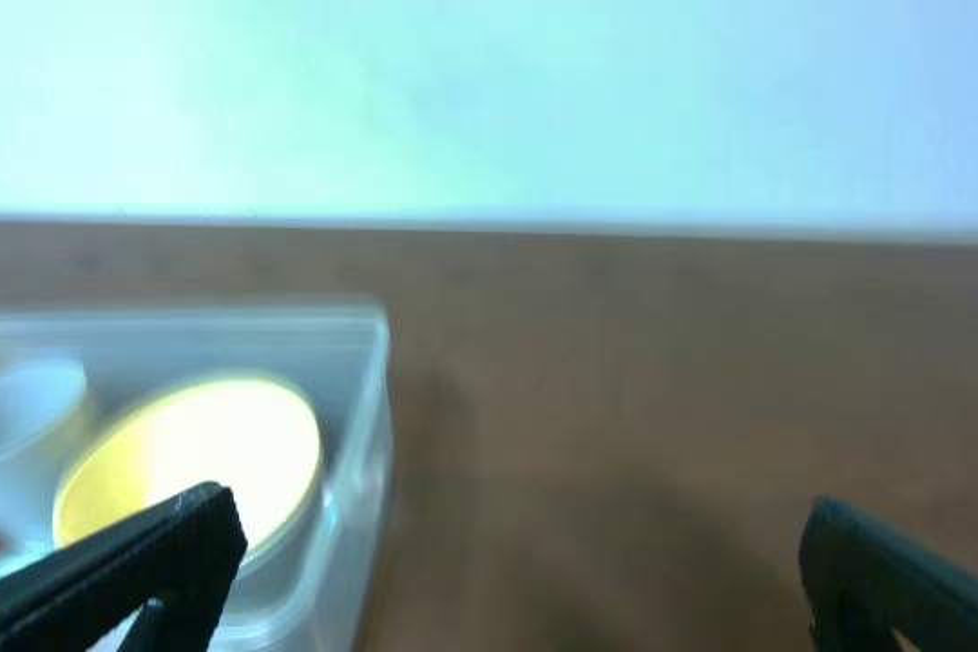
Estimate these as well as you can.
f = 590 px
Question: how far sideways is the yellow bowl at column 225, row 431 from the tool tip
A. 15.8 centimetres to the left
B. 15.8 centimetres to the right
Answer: A.

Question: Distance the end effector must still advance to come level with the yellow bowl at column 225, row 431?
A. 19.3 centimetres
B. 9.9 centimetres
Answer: A.

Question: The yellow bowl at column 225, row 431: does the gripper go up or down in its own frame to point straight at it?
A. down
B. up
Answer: A.

